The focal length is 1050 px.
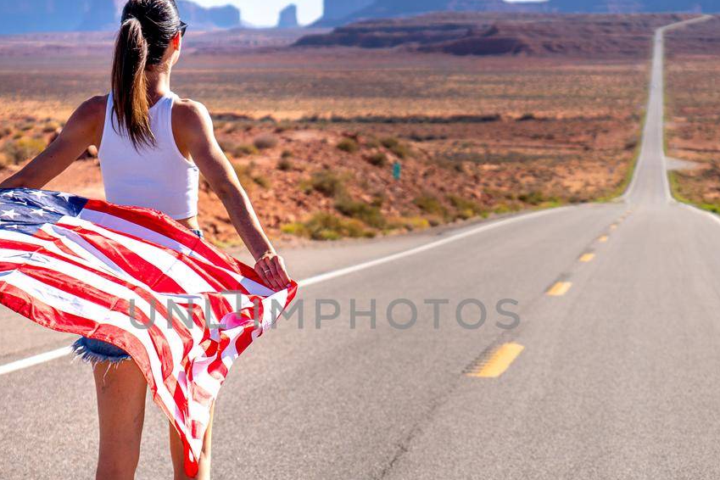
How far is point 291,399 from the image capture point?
22.5 feet

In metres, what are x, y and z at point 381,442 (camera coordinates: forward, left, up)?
(5.87, -0.12, -1.14)

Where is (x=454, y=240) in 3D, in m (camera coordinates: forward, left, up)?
(20.33, -1.82, -0.02)

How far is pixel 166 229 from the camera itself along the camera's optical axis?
325 cm

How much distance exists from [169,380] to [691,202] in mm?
47050

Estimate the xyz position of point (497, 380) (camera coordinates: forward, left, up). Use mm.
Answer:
(7565, -987, -1011)

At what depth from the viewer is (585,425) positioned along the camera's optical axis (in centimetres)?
633

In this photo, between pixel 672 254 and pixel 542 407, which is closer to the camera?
pixel 542 407

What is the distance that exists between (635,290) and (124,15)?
1049 cm

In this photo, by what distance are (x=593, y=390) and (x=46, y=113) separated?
62.9m

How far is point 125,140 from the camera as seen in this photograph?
3.21 meters

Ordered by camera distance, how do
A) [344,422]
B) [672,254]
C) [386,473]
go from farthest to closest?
[672,254]
[344,422]
[386,473]

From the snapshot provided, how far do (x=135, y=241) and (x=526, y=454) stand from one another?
124 inches

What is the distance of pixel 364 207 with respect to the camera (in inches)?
984

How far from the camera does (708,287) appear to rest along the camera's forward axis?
1338 centimetres

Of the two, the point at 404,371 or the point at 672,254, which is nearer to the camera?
the point at 404,371

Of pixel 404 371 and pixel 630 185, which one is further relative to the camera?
pixel 630 185

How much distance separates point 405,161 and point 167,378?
3178cm

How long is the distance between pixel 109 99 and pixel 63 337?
5752 mm

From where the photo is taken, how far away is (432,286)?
503 inches

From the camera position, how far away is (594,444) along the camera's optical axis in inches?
232

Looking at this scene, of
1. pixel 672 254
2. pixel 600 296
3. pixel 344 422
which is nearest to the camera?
pixel 344 422

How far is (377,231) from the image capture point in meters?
23.6
